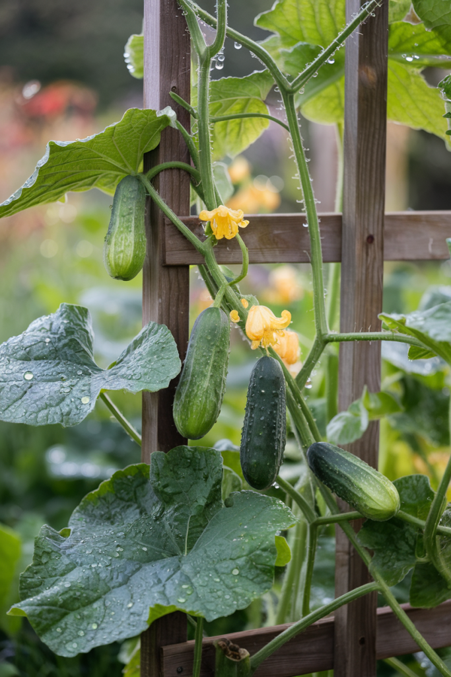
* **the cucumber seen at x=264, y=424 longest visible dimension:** 105 millimeters
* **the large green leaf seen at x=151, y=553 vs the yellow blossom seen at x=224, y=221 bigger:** the large green leaf
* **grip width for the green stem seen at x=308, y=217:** 9 millimeters
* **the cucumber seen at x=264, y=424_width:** 33 millimeters
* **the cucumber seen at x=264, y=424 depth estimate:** 738 millimeters
